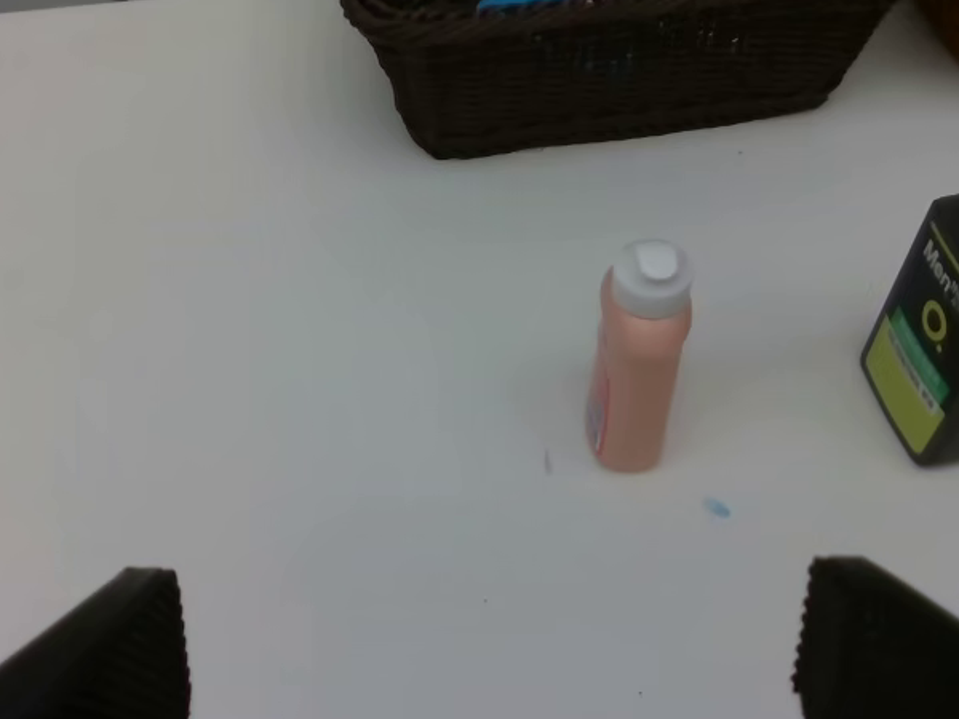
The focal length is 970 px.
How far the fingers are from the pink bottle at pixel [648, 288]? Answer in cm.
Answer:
23.4 centimeters.
